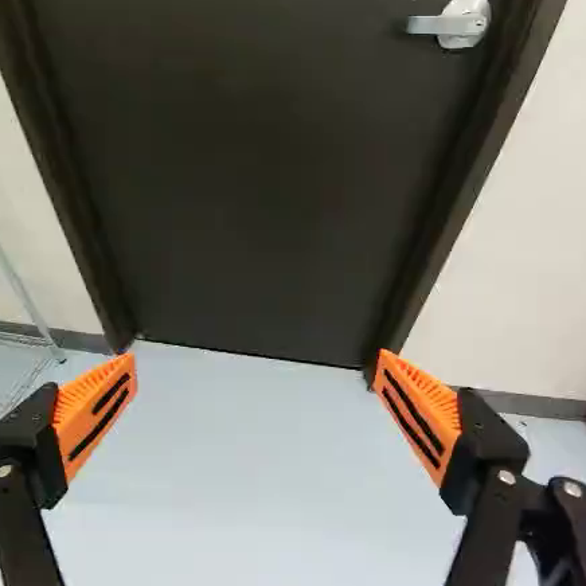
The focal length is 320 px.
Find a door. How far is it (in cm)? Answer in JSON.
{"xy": [238, 152], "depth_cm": 73.3}
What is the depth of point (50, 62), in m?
0.639
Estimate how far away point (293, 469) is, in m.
0.874
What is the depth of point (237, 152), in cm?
73.3
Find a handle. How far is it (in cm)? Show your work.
Position in the image: (453, 22)
Endpoints: (443, 7), (462, 49)
Size in the image = √((462 - 443)² + (49 - 7)²) = 46 px
True size ≈ 7.5 cm
Distance from the camera = focal length × true size / size in the image = 320 × 7.5 / 46 = 52.2 cm
